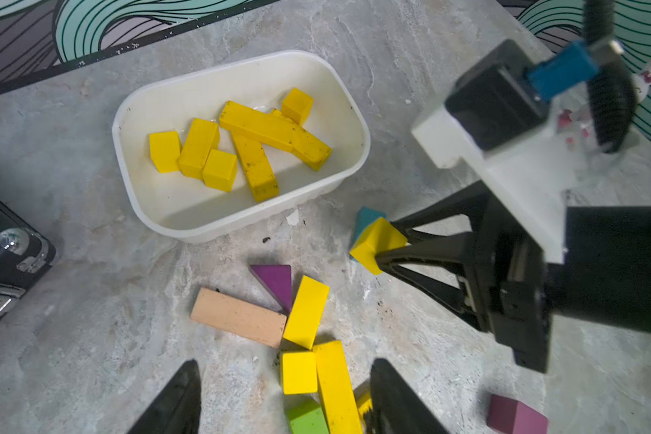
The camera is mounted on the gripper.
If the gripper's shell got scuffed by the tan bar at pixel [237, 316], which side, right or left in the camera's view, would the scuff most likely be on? Left.
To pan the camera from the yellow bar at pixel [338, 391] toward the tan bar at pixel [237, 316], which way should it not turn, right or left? Right.
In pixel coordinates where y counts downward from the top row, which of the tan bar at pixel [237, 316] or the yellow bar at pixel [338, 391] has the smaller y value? The tan bar.
